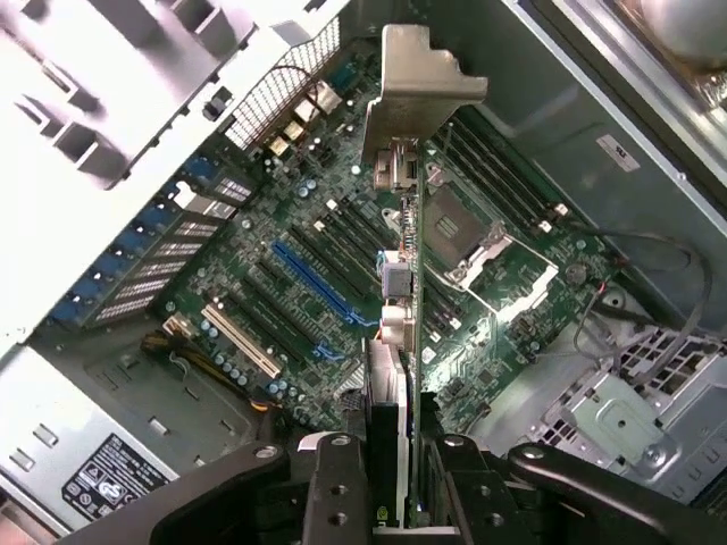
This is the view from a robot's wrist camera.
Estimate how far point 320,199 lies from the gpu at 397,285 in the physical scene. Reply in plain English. A string stretched from the gpu at 397,285 to point 320,199 would measure 26.4 cm.
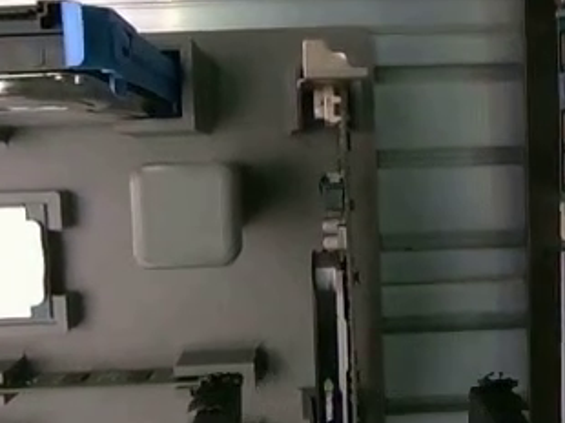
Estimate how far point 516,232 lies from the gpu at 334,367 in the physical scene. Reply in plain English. A string stretched from the gpu at 334,367 to point 516,232 would measure 12.7 cm.
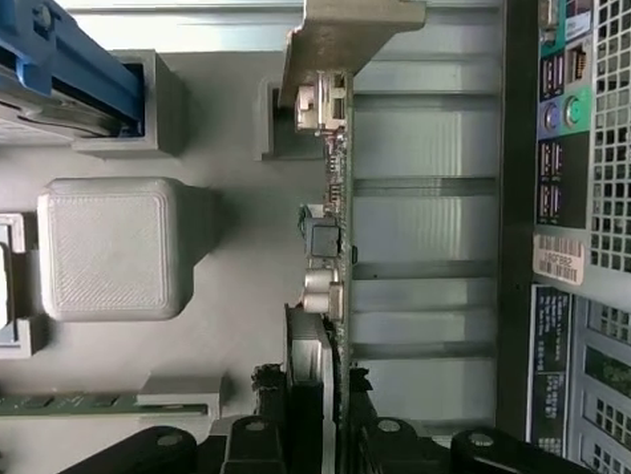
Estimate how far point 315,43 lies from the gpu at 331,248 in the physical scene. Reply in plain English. A string stretched from the gpu at 331,248 to point 315,43 would measure 5.3 cm.
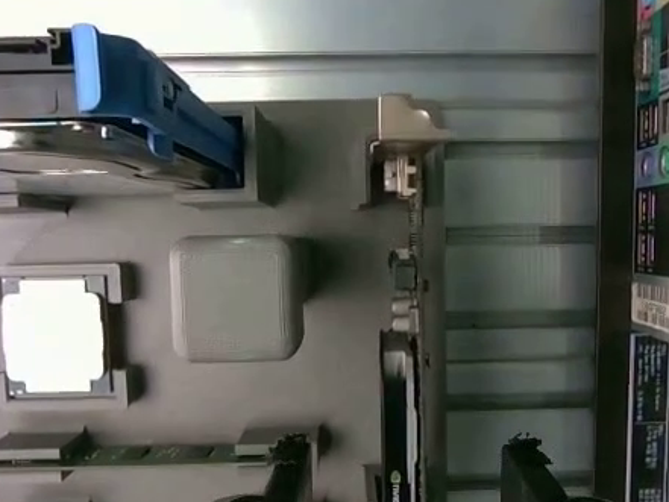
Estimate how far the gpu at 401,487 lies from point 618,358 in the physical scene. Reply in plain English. A string stretched from point 618,358 to the gpu at 401,487 would measure 12.5 cm.
